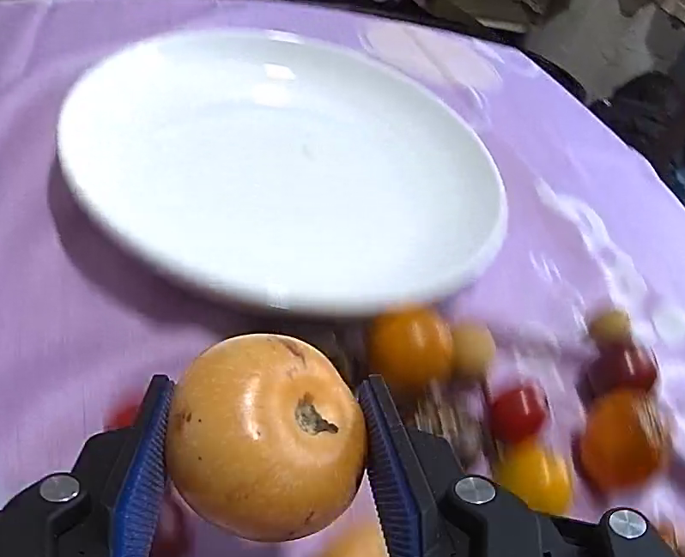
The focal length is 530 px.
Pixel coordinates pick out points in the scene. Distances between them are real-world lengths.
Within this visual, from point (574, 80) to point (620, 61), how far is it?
0.20 m

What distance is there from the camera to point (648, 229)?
15.92 inches

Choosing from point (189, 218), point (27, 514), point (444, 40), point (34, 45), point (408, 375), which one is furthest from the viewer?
point (444, 40)

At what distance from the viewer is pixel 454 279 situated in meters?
0.23

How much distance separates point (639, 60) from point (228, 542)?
1746 millimetres

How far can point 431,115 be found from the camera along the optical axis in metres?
0.35

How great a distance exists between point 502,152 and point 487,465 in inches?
10.97

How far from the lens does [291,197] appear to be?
11.36 inches

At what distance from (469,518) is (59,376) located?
0.565 feet

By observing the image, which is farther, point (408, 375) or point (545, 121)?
point (545, 121)

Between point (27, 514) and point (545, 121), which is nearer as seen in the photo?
point (27, 514)

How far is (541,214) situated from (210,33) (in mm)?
269

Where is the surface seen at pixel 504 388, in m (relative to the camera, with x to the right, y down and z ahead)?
(0.070, 0.047, 0.217)

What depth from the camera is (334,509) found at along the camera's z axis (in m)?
0.10

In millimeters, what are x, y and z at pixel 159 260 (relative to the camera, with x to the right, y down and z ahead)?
(-70, -7, 194)

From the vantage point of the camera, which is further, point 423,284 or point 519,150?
point 519,150

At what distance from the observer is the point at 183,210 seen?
259 millimetres

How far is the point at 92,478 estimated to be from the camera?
7.4cm

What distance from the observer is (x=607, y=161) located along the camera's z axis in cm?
47.3

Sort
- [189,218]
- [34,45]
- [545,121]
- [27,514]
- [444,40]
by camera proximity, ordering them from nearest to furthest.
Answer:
[27,514] → [189,218] → [34,45] → [545,121] → [444,40]

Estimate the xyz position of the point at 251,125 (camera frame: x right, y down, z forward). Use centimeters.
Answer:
(-5.8, -9.8, 32.6)

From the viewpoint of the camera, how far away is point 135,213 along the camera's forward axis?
0.24 metres

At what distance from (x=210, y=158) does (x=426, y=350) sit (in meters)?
0.17
